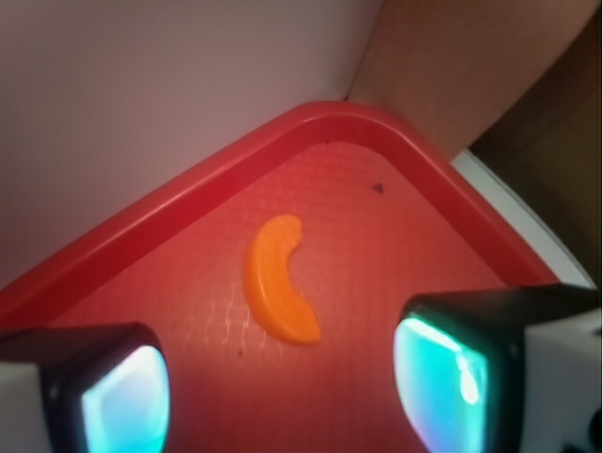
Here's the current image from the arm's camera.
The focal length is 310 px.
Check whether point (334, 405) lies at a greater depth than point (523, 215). no
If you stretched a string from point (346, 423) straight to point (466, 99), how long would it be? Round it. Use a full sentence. Measured point to point, point (346, 423) and point (466, 99) are 15 cm apart.
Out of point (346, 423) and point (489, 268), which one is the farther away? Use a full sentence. Seen from the camera, of point (346, 423) and point (489, 268) the further one is point (489, 268).
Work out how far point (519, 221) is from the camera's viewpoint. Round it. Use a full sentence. The camera is separated from point (519, 221) by 19 cm.
